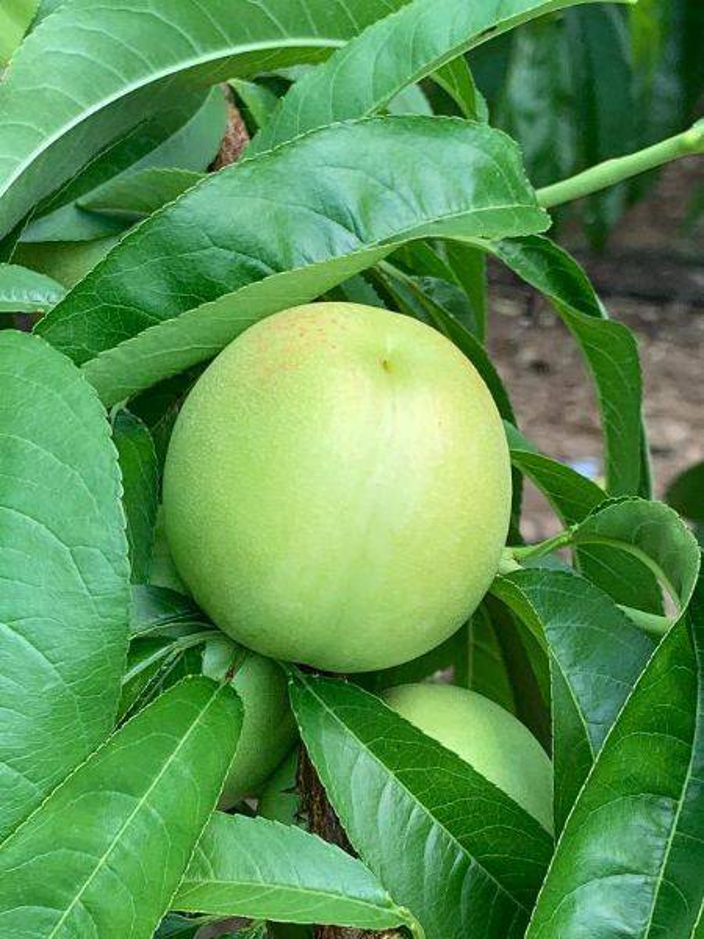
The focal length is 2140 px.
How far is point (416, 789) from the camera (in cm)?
36.5
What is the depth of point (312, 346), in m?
0.364
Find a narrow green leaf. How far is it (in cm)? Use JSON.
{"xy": [287, 240], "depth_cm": 37.2}
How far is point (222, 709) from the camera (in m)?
0.363
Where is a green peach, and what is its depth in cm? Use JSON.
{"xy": [337, 489], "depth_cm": 35.2}
